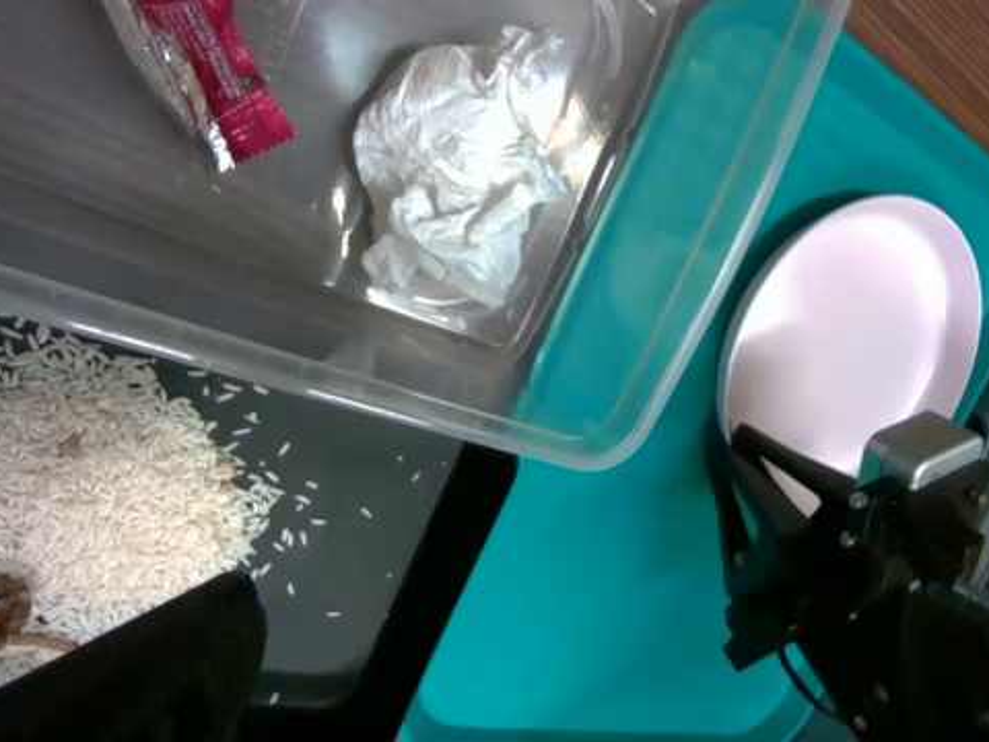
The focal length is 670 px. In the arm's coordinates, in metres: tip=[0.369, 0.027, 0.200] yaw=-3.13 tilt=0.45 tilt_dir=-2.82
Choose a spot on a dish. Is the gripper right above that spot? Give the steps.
Dish: pixel (856, 328)
Spot straight below the gripper: (374, 311)
Gap right in the picture ≈ 0.265 m
Gap up in the picture ≈ -0.034 m
Picture right, in the arm's axes = (cos(yaw), sin(yaw)) = (cos(-3.13), sin(-3.13)) = (-1.000, -0.012)
Picture up, in the arm's axes = (-sin(yaw), cos(yaw)) = (0.012, -1.000)
Move = gap right × picture right + gap up × picture up = 0.265 × (-1.000, -0.012) + (-0.034) × (0.012, -1.000) = (-0.265, 0.031) m
Target = tip + move = (0.369, 0.027) + (-0.265, 0.031) = (0.104, 0.058) m
Distance to move = √((-0.265)² + 0.031²) = 0.267 m
Lined up (within 0.02 m)? 0.267 ≥ 0.02, so no
